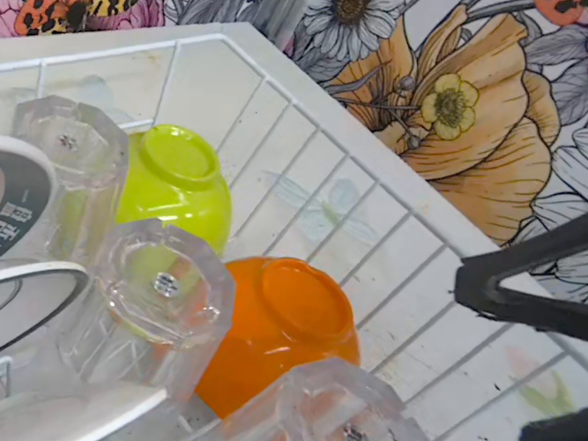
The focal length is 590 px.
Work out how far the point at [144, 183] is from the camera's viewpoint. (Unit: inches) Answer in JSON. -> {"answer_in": 14.5}
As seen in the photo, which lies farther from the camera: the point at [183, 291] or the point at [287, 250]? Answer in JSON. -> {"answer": "point at [287, 250]"}
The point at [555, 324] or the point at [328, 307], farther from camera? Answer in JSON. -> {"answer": "point at [328, 307]"}
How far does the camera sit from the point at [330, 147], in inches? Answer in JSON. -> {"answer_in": 26.9}
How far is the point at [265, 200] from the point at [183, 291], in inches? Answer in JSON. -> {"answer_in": 11.5}
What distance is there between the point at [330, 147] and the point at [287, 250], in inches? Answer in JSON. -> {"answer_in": 7.3}
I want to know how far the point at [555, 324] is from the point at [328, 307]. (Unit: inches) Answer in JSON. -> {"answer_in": 4.4}
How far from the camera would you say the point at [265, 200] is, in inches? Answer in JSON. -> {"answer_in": 21.8}
